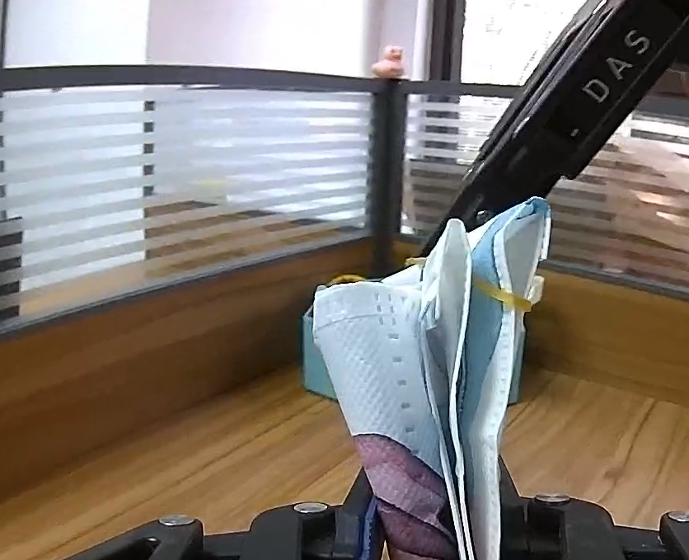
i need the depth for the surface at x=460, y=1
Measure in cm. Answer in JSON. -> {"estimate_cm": 171.5}
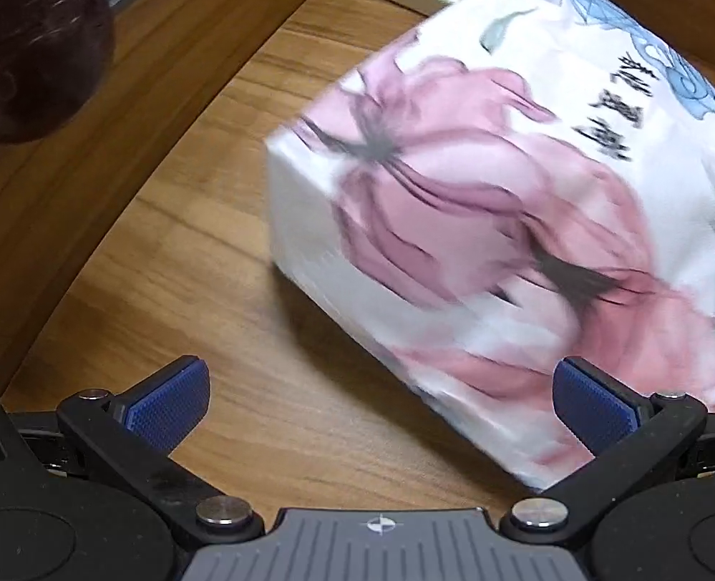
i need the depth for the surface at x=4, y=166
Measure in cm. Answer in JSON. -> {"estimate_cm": 23.6}
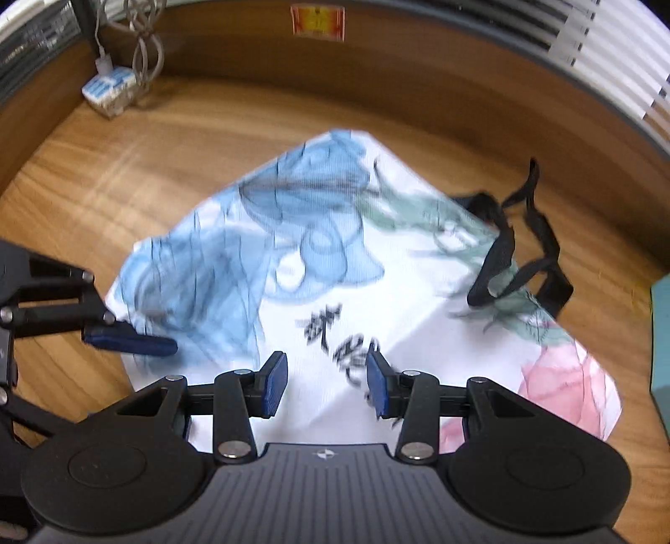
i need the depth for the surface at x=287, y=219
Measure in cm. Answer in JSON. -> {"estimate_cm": 22.5}
